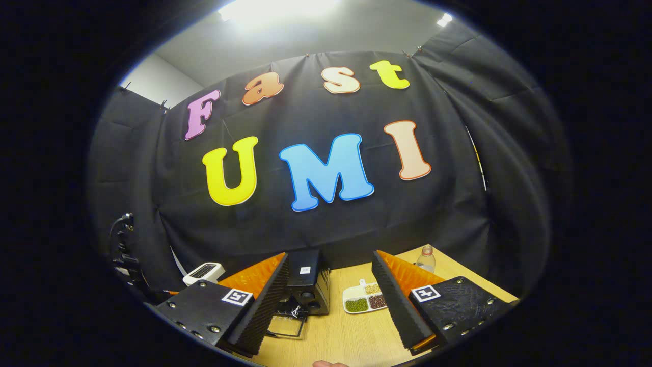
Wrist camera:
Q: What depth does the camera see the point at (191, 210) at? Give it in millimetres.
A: 582 millimetres
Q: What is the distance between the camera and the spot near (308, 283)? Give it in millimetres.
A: 344 millimetres
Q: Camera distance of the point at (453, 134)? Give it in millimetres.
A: 588 millimetres
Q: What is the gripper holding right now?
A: The gripper isn't holding anything; its jaws are open and empty.
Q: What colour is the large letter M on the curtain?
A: Blue
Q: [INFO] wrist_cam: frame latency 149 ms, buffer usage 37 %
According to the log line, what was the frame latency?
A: 149 ms
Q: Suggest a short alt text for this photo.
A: Open gripper facing colourful letters on a black curtain
